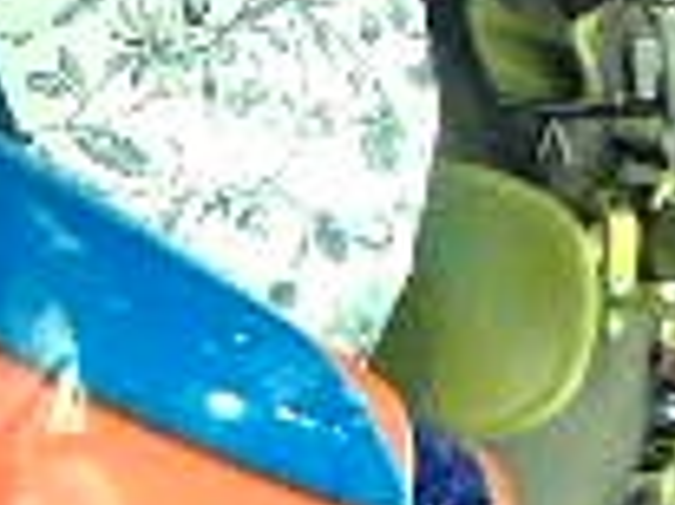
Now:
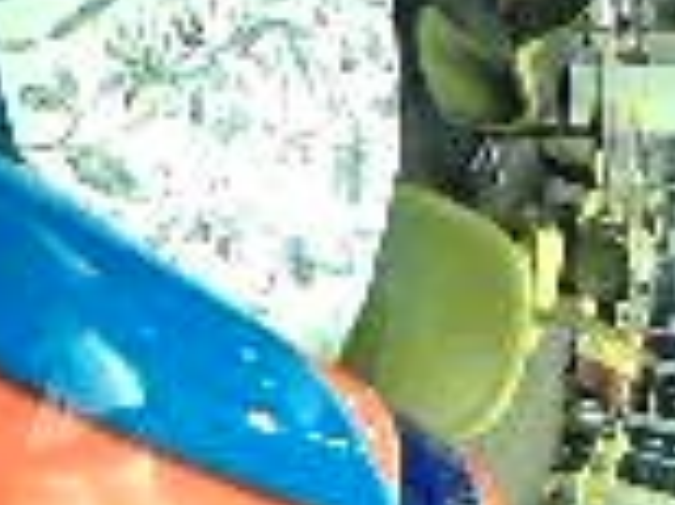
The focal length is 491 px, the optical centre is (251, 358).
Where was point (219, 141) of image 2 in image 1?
[234, 115]
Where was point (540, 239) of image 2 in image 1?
[613, 222]
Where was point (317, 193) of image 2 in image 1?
[344, 165]
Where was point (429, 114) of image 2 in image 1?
[489, 98]
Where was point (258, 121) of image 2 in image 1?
[275, 94]
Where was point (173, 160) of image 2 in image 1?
[185, 136]
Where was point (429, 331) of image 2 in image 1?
[484, 315]
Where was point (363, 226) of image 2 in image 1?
[400, 200]
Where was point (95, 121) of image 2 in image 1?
[101, 102]
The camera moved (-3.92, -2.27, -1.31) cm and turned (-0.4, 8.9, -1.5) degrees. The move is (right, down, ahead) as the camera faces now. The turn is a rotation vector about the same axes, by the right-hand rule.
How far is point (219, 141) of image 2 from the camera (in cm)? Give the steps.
Same point in image 1: (234, 115)
Lens distortion: too large to triangulate
Depth ~ 36.1 cm
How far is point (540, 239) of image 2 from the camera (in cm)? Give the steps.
Same point in image 1: (613, 222)
Lens distortion: too large to triangulate
Depth ~ 222.6 cm
